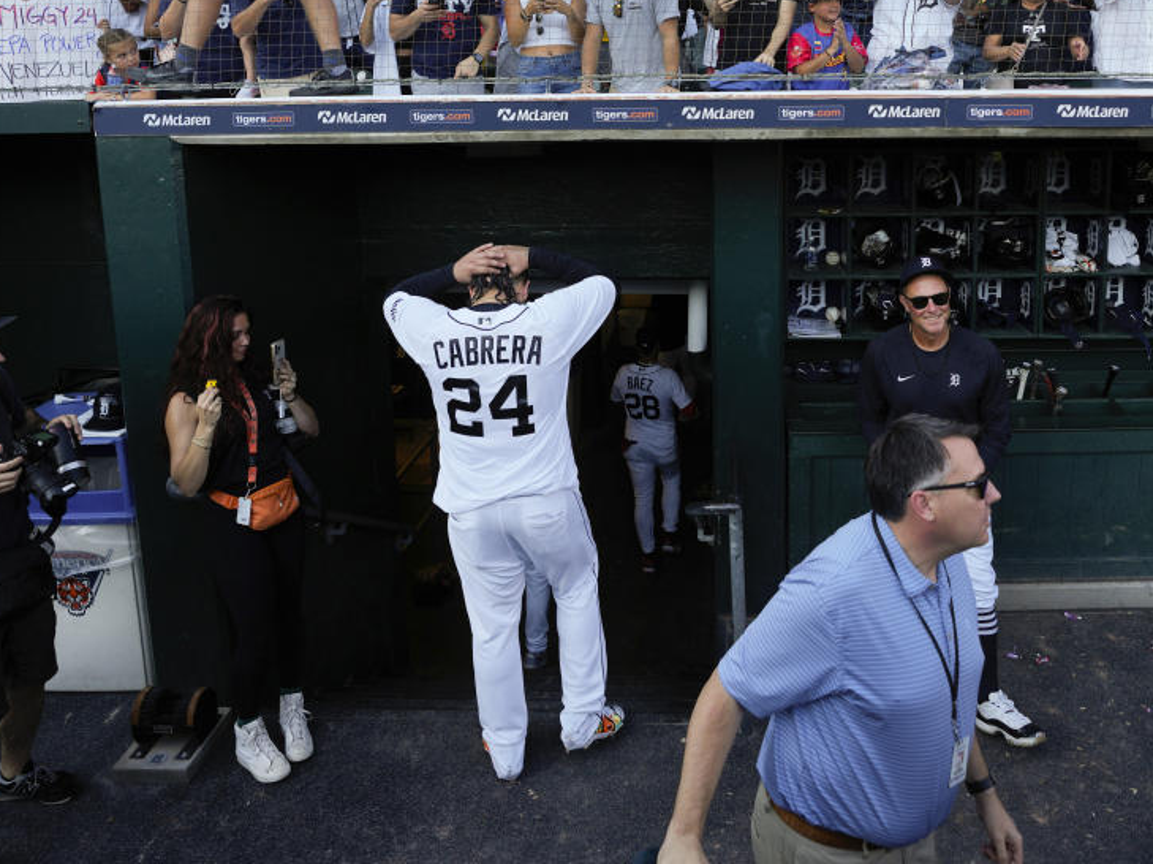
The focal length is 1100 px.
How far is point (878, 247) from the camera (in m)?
6.758
